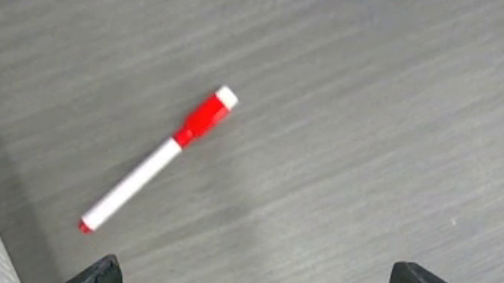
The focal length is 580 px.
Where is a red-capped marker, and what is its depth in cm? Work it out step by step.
Pixel: (218, 105)
Edges: (81, 230), (232, 92)
Size in the image = sqrt((232 - 81)^2 + (230 - 92)^2) = 205 px
Physical size: about 11.2 cm
Depth = focal length * physical size / size in the image = 580 * 11.2 / 205 = 31.7 cm
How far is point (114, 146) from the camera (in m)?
0.323
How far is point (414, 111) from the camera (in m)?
0.338
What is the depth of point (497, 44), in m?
0.341
